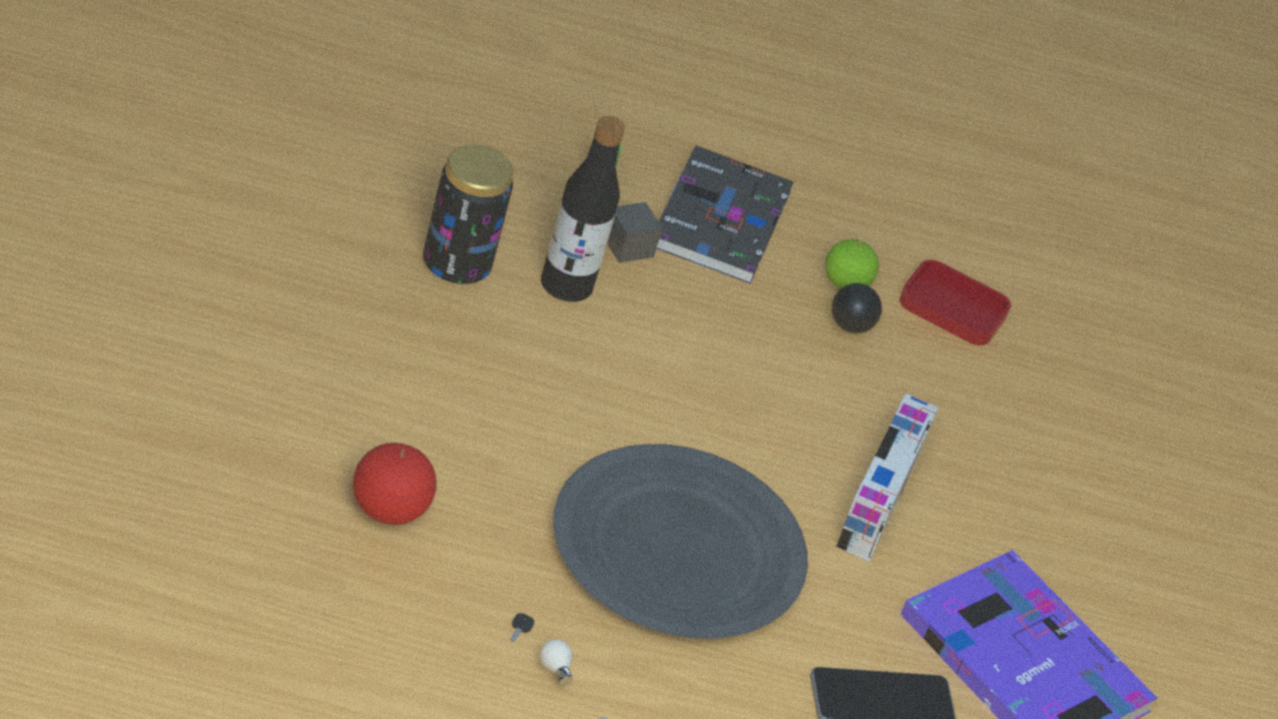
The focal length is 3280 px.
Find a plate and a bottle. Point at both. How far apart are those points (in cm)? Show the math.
Plate: pixel (680, 540), depth: about 336.3 cm
Bottle: pixel (585, 218), depth: about 350.8 cm
Offset across the image: about 35.1 cm
Depth offset = 350.8 - 336.3 = 14.5 cm
Straight-line distance = sqrt(offset across the image^2 + depth offset^2) = sqrt(35.1^2 + 14.5^2) = 38.0 cm
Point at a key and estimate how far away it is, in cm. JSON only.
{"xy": [521, 625], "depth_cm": 323.3}
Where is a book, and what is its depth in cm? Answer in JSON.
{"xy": [1023, 646], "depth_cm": 333.6}
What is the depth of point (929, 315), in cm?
369.4
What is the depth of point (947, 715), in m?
3.265
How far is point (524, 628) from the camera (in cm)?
323.1
